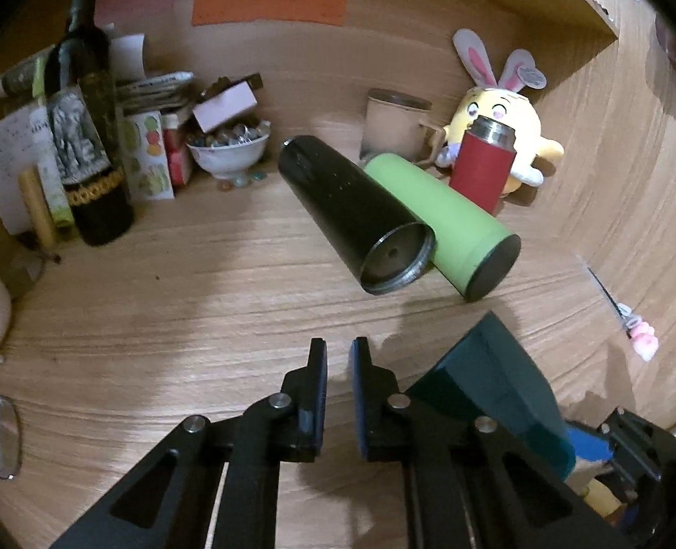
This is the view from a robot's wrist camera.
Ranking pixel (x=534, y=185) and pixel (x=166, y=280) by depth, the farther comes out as pixel (x=534, y=185).
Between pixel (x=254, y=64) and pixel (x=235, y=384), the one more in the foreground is pixel (x=235, y=384).
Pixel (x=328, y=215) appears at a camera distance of 21 cm.
